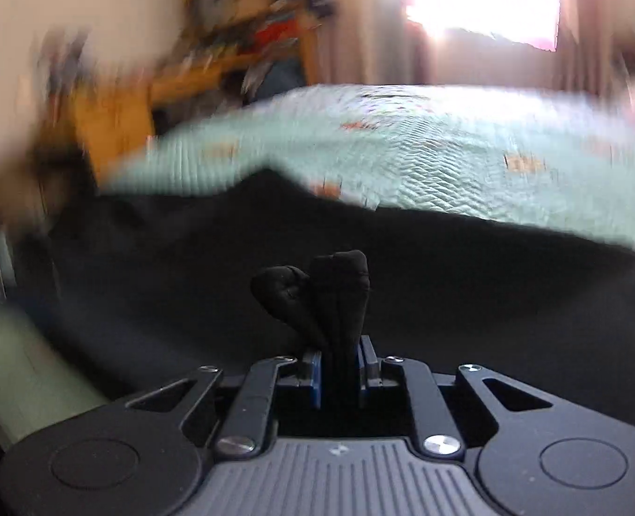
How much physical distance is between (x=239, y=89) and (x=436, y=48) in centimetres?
139.0

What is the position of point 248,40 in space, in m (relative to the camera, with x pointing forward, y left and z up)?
(2.046, 0.493, 1.491)

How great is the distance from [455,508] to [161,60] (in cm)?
278.2

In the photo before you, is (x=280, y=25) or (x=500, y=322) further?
(x=280, y=25)

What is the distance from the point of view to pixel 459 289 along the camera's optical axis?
25.5cm

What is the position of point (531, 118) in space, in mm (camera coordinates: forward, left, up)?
(722, -543, 361)

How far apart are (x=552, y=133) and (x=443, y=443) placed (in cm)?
79.3

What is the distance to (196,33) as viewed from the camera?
2.076m

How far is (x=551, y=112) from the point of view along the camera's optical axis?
76.1cm

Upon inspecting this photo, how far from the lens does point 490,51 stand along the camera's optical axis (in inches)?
73.71

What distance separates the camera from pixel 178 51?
7.091 ft

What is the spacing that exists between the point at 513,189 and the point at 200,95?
1.980 meters

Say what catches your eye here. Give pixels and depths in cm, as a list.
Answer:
- black garment (481, 292): 24.7 cm
- bed (481, 143): 61.4 cm

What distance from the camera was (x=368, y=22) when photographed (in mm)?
1972

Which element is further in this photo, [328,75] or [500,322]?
[328,75]

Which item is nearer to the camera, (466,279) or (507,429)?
(507,429)

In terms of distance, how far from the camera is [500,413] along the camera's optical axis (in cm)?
6.0

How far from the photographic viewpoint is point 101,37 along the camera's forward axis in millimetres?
1585
